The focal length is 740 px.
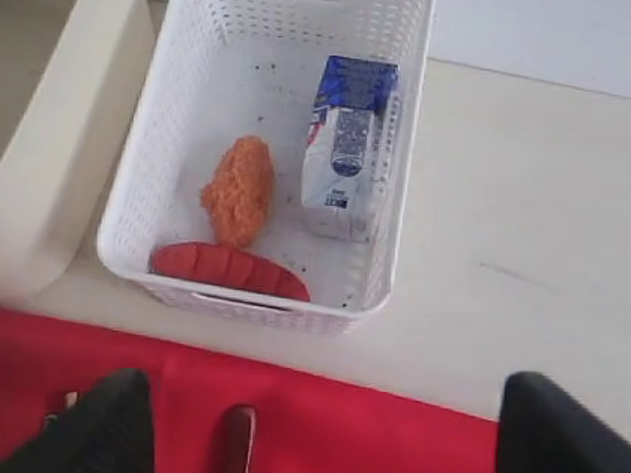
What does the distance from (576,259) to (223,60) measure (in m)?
0.261

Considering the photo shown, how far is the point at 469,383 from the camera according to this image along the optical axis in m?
0.428

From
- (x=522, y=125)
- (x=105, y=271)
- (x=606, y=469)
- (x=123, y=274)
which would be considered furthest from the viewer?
(x=522, y=125)

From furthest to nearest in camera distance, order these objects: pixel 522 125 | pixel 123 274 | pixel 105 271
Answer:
1. pixel 522 125
2. pixel 105 271
3. pixel 123 274

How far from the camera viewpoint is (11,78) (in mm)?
492

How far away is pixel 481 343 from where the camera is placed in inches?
17.19

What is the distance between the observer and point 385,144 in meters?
0.421

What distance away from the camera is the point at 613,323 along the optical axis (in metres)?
0.441

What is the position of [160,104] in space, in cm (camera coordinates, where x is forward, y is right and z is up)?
(40.4, -8.5, 7.2)

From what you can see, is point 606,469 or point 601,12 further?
point 601,12

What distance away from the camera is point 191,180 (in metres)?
0.467

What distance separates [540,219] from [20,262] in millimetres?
304

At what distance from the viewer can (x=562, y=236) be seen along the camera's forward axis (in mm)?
459

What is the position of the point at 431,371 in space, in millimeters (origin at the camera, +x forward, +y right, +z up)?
(431, 67, -78)

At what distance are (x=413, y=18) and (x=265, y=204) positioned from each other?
0.142 metres

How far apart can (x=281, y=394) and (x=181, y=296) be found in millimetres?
78

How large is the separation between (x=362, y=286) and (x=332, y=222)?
45 mm

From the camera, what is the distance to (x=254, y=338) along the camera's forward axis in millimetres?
437

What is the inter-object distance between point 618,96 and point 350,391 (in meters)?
0.267

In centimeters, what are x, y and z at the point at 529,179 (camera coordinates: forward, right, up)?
(47.2, 13.7, 3.7)

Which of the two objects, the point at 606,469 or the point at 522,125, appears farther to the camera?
the point at 522,125

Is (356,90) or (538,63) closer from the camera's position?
(356,90)

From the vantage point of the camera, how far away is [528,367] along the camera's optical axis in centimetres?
43.2
